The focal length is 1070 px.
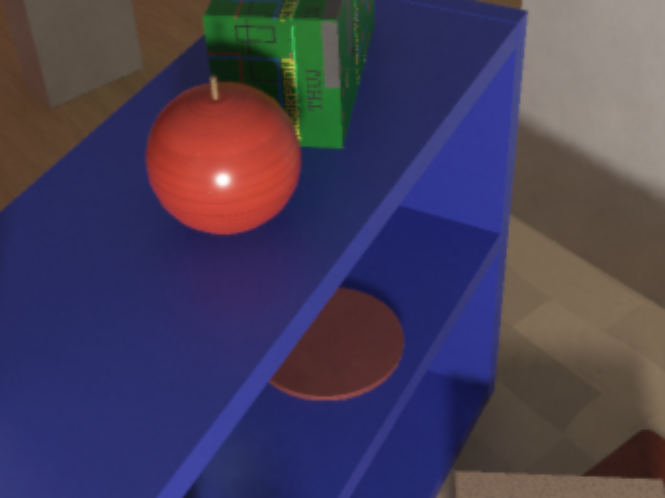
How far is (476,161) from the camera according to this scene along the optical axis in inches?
27.42

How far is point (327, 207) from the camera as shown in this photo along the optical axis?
0.50m

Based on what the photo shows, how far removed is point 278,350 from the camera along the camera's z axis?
441 mm

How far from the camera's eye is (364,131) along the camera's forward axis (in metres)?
0.55

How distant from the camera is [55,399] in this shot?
0.42 m

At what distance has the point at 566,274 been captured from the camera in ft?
3.10

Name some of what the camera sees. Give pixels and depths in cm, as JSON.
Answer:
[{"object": "box", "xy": [298, 14], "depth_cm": 49.4}]

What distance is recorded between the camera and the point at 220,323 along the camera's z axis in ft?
1.46
